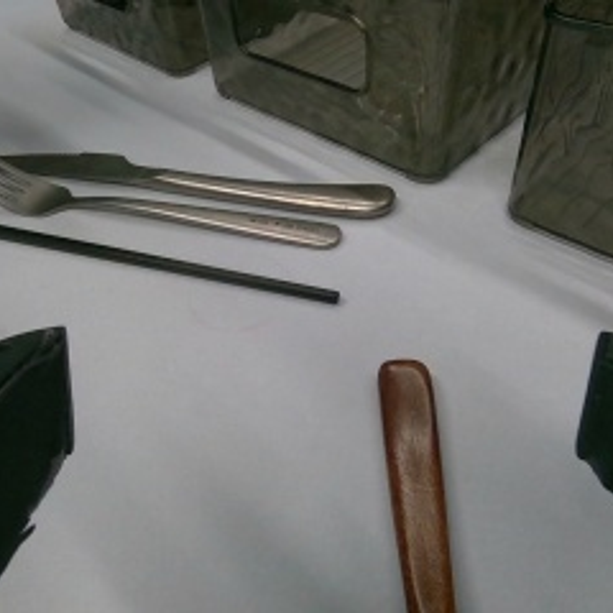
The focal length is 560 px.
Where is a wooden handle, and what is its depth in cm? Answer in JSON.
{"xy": [409, 412], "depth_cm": 15.9}
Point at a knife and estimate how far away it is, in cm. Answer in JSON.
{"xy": [323, 197], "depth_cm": 23.1}
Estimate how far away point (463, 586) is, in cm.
13.2
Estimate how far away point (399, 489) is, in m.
0.146
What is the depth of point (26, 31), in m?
0.425
